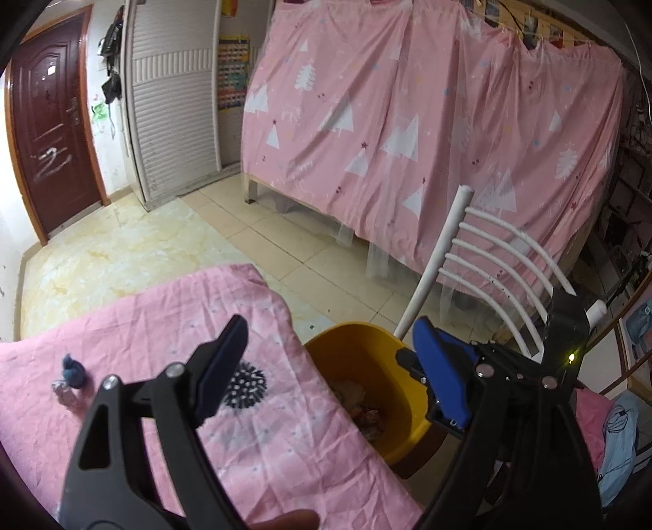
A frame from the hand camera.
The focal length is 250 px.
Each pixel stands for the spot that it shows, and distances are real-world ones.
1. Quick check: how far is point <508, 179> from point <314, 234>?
1.187 m
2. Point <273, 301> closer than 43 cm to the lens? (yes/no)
yes
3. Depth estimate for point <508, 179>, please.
0.859 m
